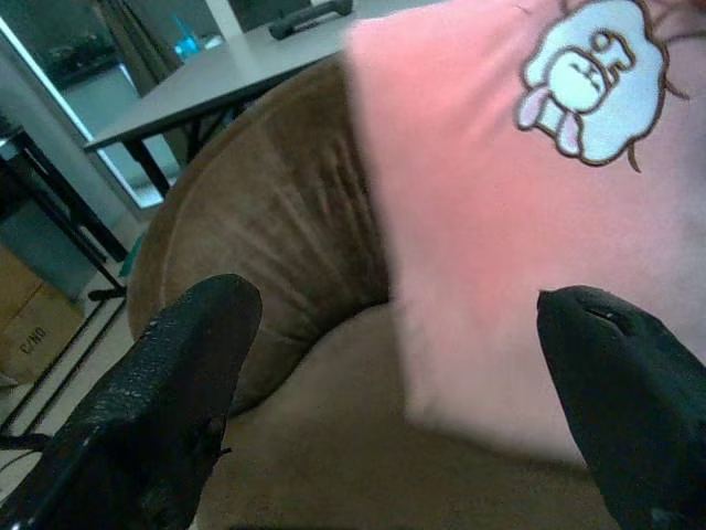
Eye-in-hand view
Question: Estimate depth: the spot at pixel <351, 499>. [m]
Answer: approximately 0.497 m

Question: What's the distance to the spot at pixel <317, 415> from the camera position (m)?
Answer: approximately 0.609 m

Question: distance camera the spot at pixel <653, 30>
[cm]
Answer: approximately 23.1 cm

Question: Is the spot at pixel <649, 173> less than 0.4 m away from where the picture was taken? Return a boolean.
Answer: true

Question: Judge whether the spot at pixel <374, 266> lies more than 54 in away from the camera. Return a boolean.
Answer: false

